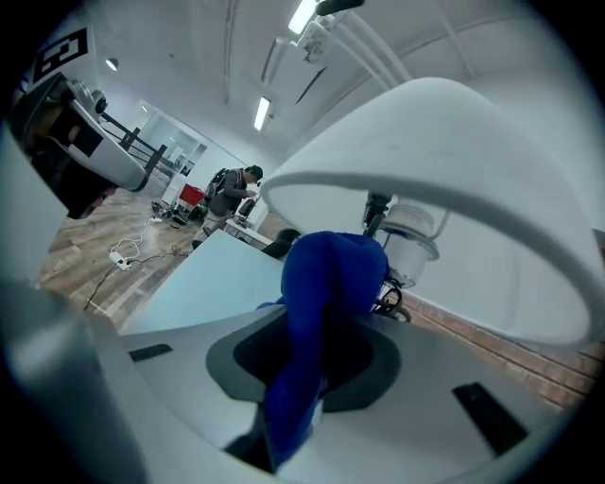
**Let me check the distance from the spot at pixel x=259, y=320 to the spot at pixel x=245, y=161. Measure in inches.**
188.0 inches

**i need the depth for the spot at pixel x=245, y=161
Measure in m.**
3.839 meters

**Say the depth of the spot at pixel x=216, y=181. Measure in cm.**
159.5 centimeters

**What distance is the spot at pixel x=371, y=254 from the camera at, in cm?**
9.6 centimeters

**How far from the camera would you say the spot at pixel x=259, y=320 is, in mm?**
74 millimeters

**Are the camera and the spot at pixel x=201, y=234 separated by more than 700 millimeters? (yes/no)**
Yes

